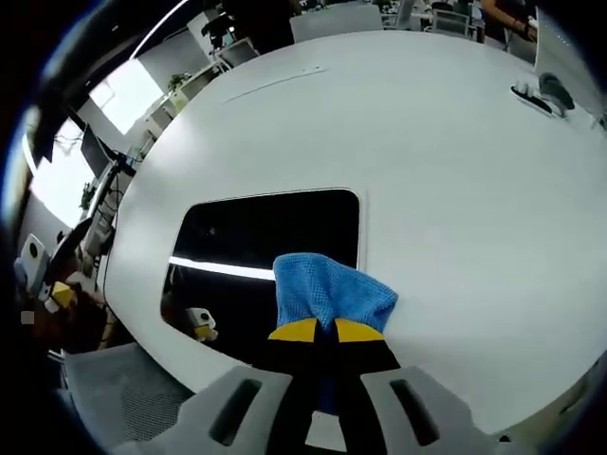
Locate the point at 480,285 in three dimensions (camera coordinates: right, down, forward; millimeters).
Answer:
(125, 41, 108)

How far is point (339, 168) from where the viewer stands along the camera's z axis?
19.3 centimetres

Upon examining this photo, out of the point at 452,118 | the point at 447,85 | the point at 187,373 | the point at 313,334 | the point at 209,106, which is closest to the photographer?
the point at 313,334

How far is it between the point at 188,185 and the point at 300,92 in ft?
0.863

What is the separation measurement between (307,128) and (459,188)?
198 mm

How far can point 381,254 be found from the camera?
5.66 inches

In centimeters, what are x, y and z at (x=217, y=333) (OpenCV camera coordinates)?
(-8.8, 9.3, 15.0)

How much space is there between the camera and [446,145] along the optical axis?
168 millimetres

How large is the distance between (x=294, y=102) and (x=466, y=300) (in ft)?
1.182

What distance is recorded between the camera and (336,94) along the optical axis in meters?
0.271

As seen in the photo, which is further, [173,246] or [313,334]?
[173,246]

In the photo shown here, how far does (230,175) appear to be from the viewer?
0.806 feet

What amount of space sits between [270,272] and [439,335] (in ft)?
0.460

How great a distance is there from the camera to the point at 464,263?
120 mm

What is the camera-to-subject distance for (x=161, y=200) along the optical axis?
30.1cm

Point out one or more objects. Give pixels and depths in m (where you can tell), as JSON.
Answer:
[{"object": "round white table", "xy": [427, 153], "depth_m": 0.171}, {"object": "blue cleaning cloth", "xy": [327, 289], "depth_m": 0.112}, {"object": "mesh chair", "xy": [104, 393]}, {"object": "flat dark mirror", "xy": [257, 237]}]

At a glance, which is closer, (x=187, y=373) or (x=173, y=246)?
(x=187, y=373)

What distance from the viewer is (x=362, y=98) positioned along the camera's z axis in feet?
0.807
